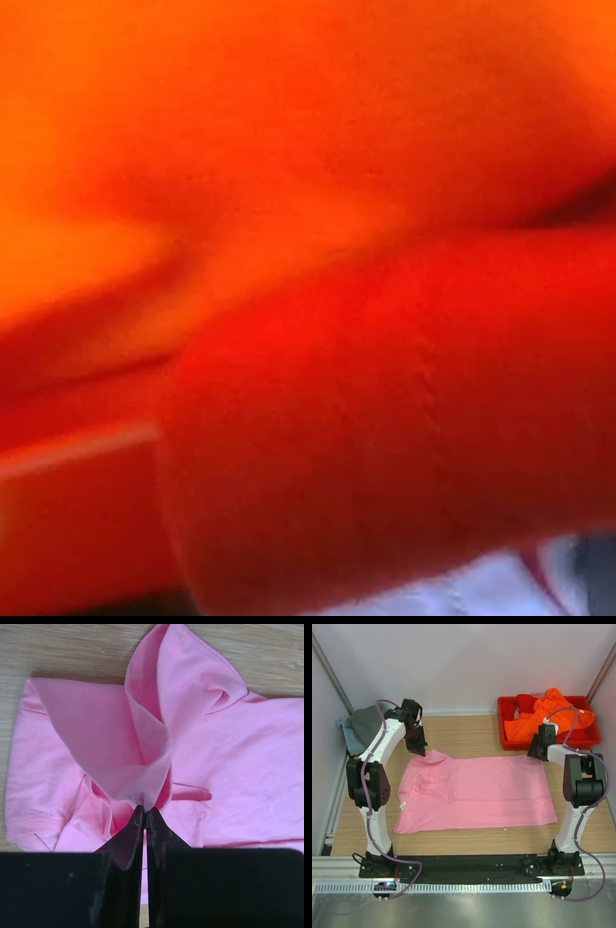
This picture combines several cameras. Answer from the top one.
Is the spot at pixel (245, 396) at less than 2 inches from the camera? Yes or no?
No.
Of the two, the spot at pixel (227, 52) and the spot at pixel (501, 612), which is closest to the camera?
spot at pixel (227, 52)
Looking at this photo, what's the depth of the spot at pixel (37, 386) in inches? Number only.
4.3
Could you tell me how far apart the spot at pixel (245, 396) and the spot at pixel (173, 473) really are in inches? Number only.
0.3
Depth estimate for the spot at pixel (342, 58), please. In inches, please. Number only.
3.5
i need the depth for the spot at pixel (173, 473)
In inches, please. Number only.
3.4
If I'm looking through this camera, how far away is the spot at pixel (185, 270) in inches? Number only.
4.0
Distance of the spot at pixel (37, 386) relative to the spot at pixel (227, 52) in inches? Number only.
1.6
